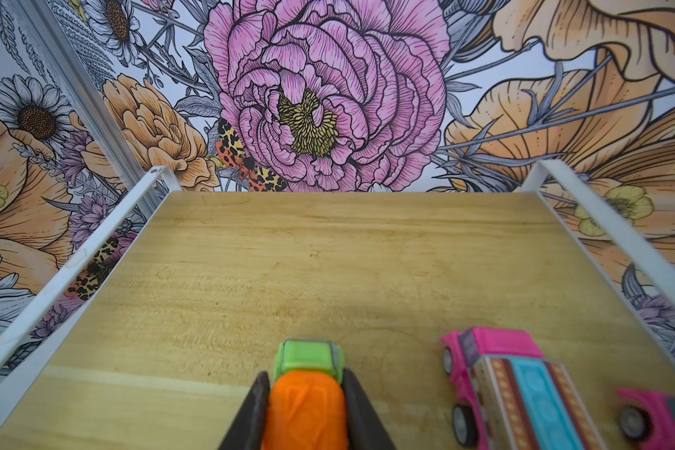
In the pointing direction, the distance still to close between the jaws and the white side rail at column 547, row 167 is 4.1 inches.
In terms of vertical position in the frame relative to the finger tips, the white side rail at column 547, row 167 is further up.
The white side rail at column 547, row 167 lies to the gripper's right.
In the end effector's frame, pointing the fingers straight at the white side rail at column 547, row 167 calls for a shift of 6.3 inches to the right and 2.1 inches up.
